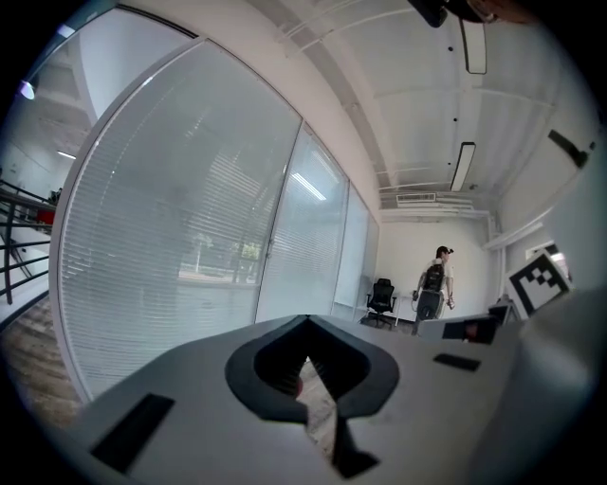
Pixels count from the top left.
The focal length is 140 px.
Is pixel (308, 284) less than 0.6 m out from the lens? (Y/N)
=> N.
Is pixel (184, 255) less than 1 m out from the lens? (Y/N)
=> Y.
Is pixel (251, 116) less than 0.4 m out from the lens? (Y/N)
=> N.
